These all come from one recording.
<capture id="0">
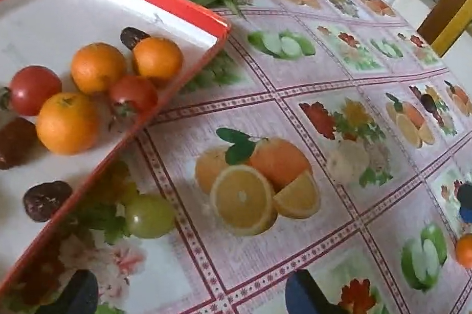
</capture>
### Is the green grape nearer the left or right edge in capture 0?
Left.

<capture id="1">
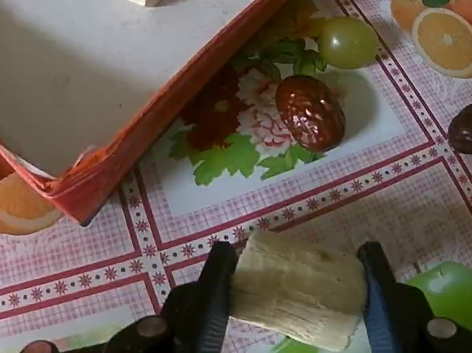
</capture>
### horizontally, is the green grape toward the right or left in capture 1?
Right.

